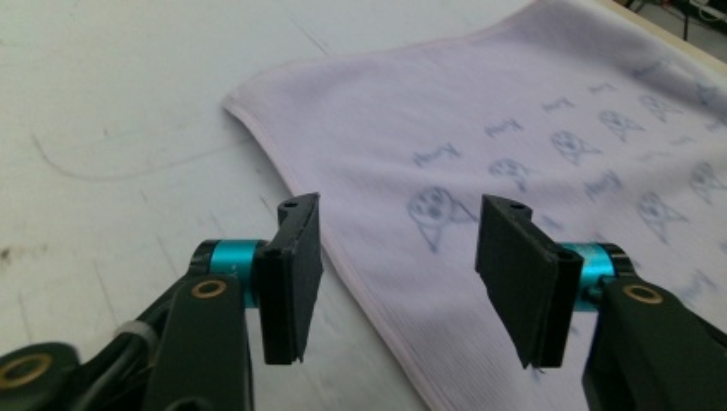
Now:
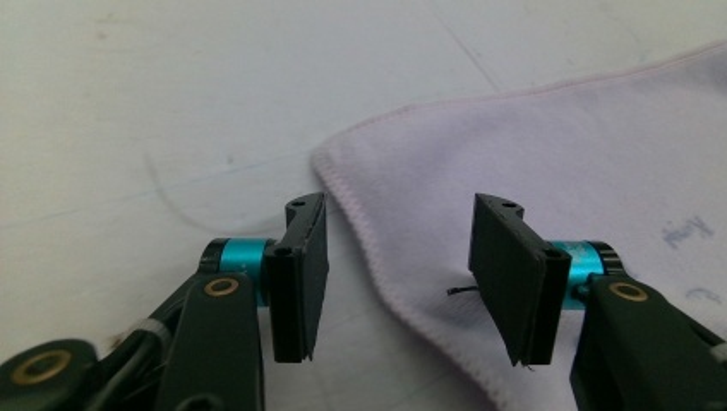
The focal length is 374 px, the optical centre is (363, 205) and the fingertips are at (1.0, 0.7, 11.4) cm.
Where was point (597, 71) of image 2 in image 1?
[440, 36]
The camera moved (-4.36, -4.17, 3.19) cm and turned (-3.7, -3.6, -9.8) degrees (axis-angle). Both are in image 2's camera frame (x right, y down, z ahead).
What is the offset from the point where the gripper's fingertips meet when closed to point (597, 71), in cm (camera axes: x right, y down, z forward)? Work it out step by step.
Match in image 1: (440, 36)
Lens distortion: small
With the camera's turn undone = (440, 36) rotated by (3.7, 3.6, 9.8) degrees = (499, 21)
Disparity in x = 499 - 597 = -98 px
Pixels from centre = 499 - 363 = 136 px
Depth = (focal length * move right - pixels from centre * move ahead) / disparity = (374 * (-4.36) - 136 * 3.19) / (-98) = (-1630.64 - 433.84) / (-98) = -2064.48 / (-98) = 21.1 cm
Right of the camera ~ 13.4 cm
Down from the camera ~ -7.7 cm
From the fingertips = (right, down, depth) - fingertips = (13.4, -7.7, 21.1) - (1.0, 0.7, 11.4) = (12.4, -8.4, 9.7) cm
Between the fingers? no
